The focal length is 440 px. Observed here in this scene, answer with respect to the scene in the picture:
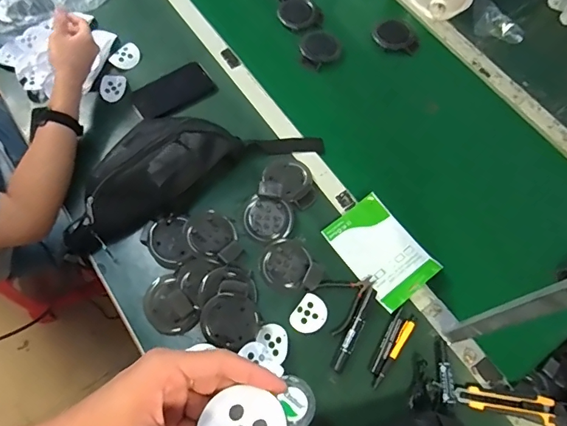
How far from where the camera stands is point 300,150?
82.3cm

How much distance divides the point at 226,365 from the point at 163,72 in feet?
2.399

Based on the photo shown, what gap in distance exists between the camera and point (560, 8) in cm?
97.4

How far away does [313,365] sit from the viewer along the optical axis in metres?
0.667

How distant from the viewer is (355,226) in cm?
75.6

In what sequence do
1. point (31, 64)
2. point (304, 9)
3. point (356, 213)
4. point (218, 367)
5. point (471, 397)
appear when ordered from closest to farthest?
point (218, 367), point (471, 397), point (356, 213), point (31, 64), point (304, 9)

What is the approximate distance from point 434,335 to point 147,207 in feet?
1.676

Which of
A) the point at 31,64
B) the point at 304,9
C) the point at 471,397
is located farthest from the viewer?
the point at 304,9

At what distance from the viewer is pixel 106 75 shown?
861 millimetres

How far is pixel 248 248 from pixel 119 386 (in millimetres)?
462

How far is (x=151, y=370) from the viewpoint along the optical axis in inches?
11.03

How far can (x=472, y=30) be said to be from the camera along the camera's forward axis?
0.964 m

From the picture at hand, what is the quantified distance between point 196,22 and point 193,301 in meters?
0.604

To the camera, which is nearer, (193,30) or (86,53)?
(86,53)

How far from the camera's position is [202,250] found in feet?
2.388

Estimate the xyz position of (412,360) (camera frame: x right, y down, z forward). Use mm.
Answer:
(199, 228, 673)

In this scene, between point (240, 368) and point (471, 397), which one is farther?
point (471, 397)

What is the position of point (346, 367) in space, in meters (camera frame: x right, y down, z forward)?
(0.096, 0.235, 0.661)

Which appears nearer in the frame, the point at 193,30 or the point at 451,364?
the point at 451,364

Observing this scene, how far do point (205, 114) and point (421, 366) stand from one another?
1.943ft

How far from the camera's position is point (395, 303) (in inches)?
27.81

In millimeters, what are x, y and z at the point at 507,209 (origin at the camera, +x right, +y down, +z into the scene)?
(374, -6, 725)

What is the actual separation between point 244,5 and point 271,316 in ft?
2.370
